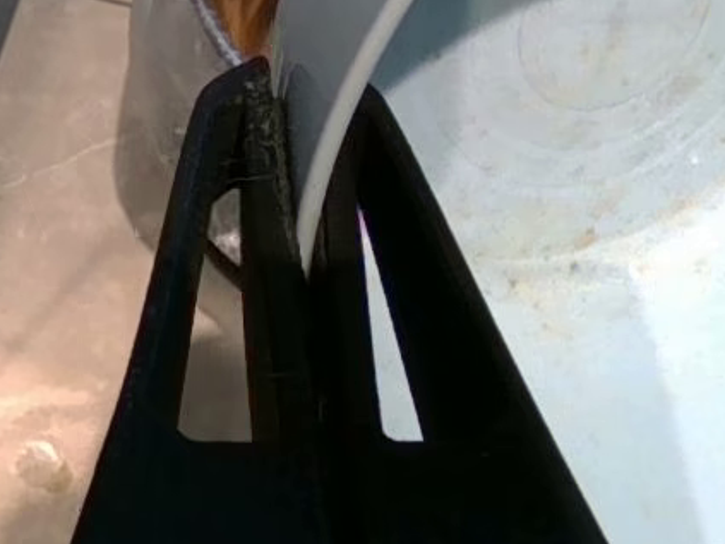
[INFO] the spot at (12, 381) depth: 68.1 centimeters.
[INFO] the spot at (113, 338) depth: 70.0 centimeters.
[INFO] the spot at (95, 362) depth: 69.3 centimeters.
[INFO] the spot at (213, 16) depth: 43.5 centimeters.
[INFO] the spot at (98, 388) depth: 69.1 centimeters.
